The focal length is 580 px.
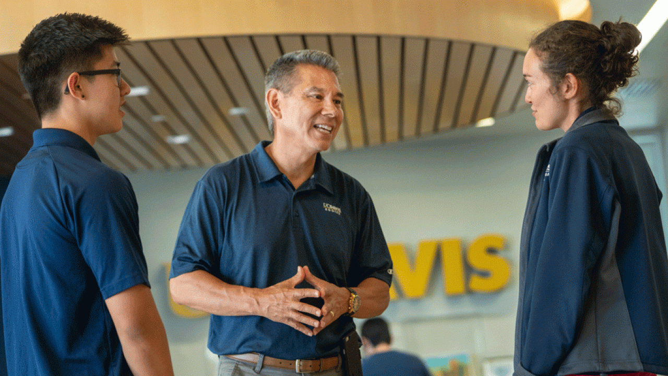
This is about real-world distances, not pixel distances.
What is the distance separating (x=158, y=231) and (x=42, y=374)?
8313 mm

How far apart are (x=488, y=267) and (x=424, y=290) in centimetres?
107

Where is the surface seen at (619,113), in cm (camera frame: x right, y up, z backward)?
(96, 25, -194)

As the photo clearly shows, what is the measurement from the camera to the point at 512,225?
9.28 m

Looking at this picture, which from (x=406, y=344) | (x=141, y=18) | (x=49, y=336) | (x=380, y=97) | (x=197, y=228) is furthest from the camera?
(x=406, y=344)

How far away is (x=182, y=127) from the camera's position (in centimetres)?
664

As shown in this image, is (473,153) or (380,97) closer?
(380,97)

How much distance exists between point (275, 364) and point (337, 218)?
60 centimetres

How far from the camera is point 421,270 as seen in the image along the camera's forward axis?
9125 mm

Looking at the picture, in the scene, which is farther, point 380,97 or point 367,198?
point 380,97

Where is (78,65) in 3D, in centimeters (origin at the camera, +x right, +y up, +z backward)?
(-71, 34, -162)

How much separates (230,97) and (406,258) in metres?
4.51

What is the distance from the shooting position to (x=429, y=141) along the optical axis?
9594 mm

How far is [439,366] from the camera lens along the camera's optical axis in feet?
29.4

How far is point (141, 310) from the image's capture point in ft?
4.83

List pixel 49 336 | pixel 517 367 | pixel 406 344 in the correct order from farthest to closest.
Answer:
pixel 406 344 > pixel 517 367 > pixel 49 336

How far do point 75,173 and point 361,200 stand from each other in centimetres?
126

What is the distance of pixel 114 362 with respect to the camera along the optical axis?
4.83 feet

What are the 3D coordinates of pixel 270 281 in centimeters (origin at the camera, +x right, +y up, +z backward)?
(-23, -34, -210)

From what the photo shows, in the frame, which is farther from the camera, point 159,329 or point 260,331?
point 260,331

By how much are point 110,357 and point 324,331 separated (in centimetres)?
83

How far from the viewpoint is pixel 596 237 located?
1.63 meters

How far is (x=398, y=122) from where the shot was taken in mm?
6844
